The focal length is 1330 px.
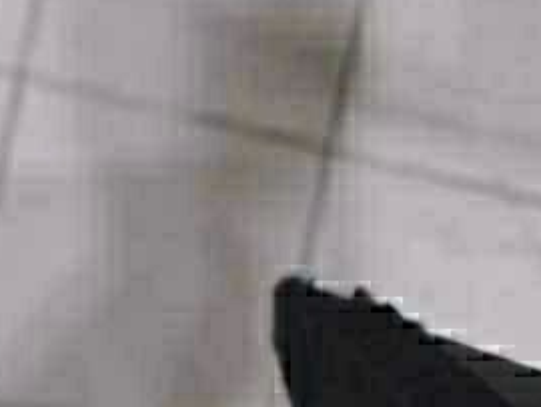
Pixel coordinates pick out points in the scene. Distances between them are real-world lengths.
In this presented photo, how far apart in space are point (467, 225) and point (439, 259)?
0.039 meters

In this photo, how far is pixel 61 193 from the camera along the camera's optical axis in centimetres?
113.4

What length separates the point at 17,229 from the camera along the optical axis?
112.7cm

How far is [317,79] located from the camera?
1176 mm

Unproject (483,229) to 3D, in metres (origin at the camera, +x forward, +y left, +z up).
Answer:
(1.225, -0.191, -0.024)

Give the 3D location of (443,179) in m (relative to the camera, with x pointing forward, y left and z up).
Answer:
(1.215, -0.153, 0.021)

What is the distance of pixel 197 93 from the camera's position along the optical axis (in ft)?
3.762

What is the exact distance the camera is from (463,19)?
1177 mm

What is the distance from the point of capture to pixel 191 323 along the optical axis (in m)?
1.173

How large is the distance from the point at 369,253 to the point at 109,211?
9.39 inches

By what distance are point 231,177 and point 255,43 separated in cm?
11.8

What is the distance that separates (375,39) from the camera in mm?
1171

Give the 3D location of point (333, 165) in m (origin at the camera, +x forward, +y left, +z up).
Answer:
(1.193, -0.055, 0.034)

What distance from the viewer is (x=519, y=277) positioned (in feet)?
4.056

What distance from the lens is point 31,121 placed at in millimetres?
1102

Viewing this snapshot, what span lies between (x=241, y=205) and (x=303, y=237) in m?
0.064

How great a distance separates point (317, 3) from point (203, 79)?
0.116 metres

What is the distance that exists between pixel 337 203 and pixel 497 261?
15.8 cm
